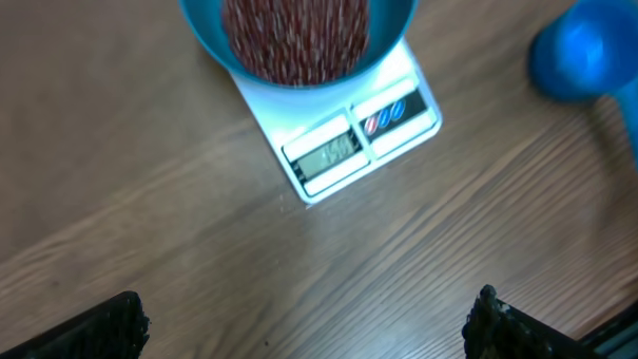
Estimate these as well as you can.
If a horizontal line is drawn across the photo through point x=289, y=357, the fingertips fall above it.
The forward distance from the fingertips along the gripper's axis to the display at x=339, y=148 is 0.235 meters.
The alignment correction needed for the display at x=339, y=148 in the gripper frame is 0.024 meters to the right and 0.034 meters down.
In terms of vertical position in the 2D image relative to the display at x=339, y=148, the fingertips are further down.
